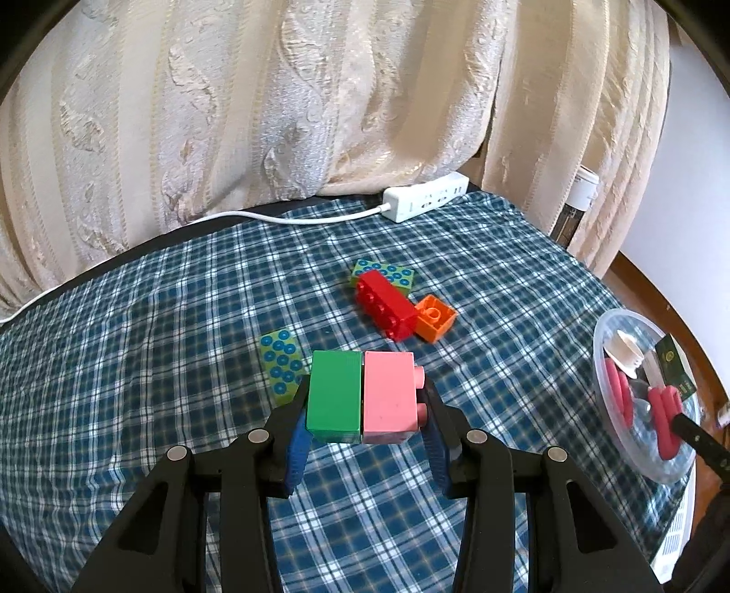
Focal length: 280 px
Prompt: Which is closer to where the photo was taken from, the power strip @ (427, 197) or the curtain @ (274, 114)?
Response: The curtain.

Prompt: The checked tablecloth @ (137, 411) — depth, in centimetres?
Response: 17.2 centimetres.

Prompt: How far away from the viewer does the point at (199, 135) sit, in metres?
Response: 0.267 metres.

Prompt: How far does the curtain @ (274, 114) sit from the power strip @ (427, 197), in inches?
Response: 9.7 inches.

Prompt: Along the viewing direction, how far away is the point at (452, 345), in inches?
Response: 9.6 inches.

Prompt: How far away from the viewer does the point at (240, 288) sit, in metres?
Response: 0.279 metres.

